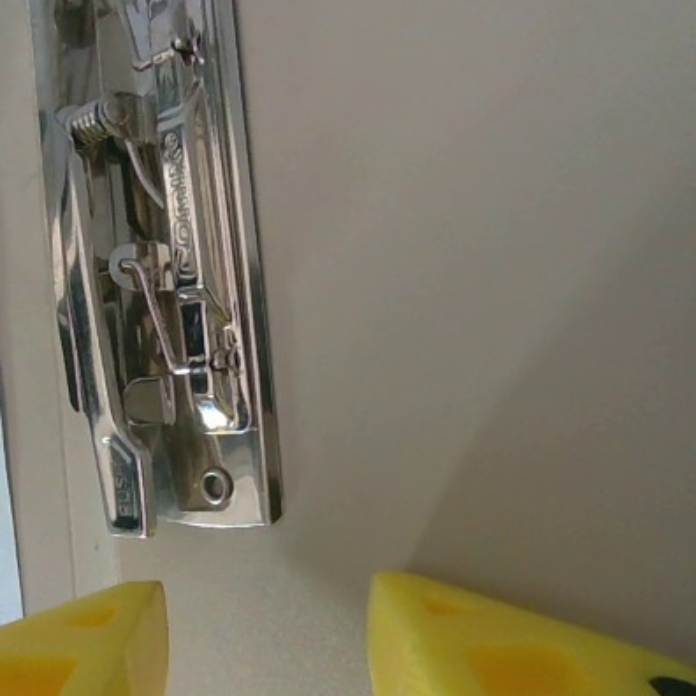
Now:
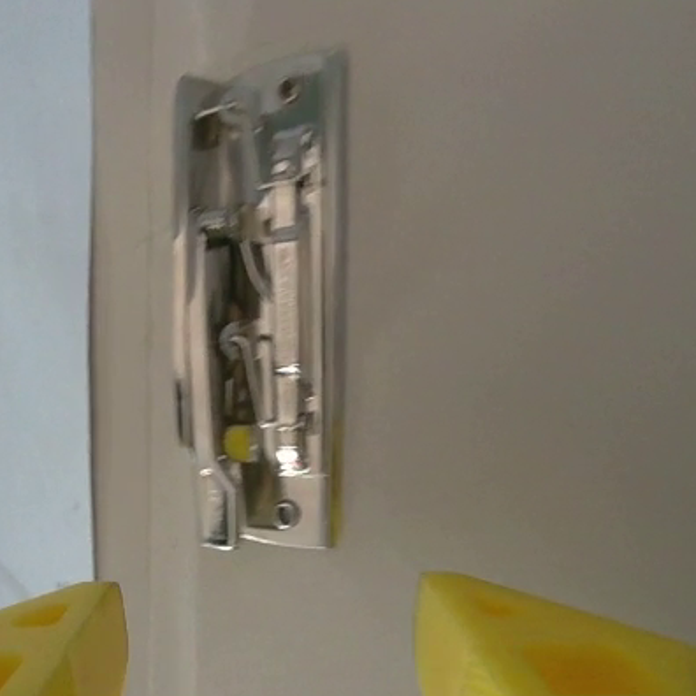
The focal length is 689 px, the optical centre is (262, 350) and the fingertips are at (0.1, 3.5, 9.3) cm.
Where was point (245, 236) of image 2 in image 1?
[128, 134]
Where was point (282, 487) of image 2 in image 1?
[207, 452]
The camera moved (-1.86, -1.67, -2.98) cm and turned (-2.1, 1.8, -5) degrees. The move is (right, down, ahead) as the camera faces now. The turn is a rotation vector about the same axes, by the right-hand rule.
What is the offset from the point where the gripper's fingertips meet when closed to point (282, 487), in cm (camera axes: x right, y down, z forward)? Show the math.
In image 1: (207, 452)
Lens distortion: small
With the camera's turn undone = (207, 452) rotated by (2.1, -1.8, 5) degrees = (178, 421)
Parallax in x = 178 - 282 = -104 px
Pixels from centre = 178 - 262 = -84 px
Depth = (focal length × move right - pixels from centre × move ahead) / parallax = (689 × (-1.86) - (-84) × (-2.98)) / (-104) = (-1281.54 - 250.32) / (-104) = -1531.86 / (-104) = 14.7 cm
Right of the camera = (x - centre x) × depth / focal length = (282 - 262) × 14.7 / 689 = 0.4 cm
Down from the camera = (y - centre y) × depth / focal length = (487 - 350) × 14.7 / 689 = 2.9 cm
From the fingertips = (right, down, depth) - fingertips = (0.4, 2.9, 14.7) - (0.1, 3.5, 9.3) = (0.3, -0.6, 5.4) cm
Would closing now pinch that exact spot? no
